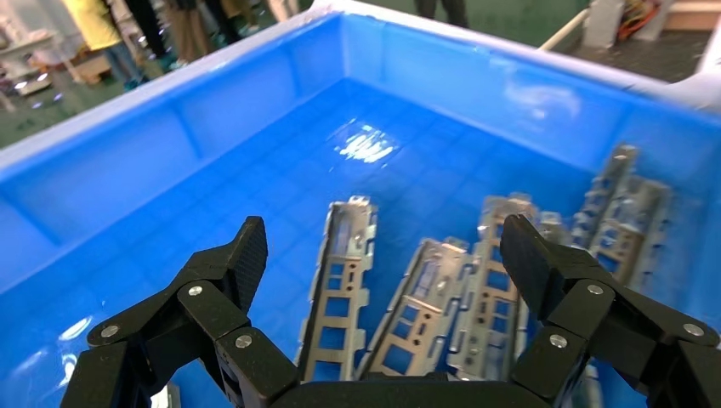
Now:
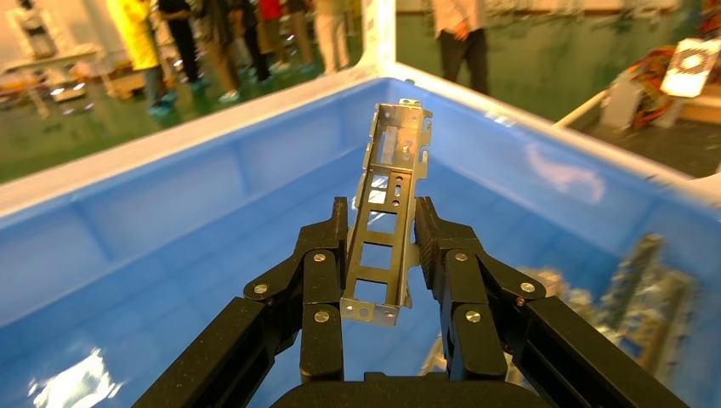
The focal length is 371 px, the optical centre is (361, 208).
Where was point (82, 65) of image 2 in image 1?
[40, 53]
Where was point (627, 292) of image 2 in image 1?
[602, 208]
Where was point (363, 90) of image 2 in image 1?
[314, 29]
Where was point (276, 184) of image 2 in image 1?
[231, 144]
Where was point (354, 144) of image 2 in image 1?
[315, 91]
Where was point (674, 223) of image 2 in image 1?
[650, 129]
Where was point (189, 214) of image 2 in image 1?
[137, 186]
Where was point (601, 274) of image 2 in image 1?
[575, 192]
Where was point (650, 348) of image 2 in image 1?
[627, 261]
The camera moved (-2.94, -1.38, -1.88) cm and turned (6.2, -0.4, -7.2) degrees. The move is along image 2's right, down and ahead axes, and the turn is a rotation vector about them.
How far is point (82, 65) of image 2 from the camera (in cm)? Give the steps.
Match in image 1: (40, 53)
Lens distortion: small
Corrected for the turn = (40, 53) rotated by (-6.2, 0.4, 7.2) degrees = (77, 63)
Parallax in x = 77 − 82 = -5 px, too small to triangulate
Depth by eye ≈ 357.7 cm
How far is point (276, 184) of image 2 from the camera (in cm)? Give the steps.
Match in image 1: (231, 144)
Lens distortion: small
Corrected for the turn = (231, 144) rotated by (-6.2, 0.4, 7.2) degrees = (242, 169)
Parallax in x = 242 − 276 = -34 px
Pixels from centre = 242 − 361 = -119 px
Depth = (focal length × move right − pixels from centre × move ahead) / parallax = (371 × (-2.94) − (-119) × (-1.88)) / (-34) = (-1090.74 − 223.72) / (-34) = -1314.46 / (-34) = 38.7 cm
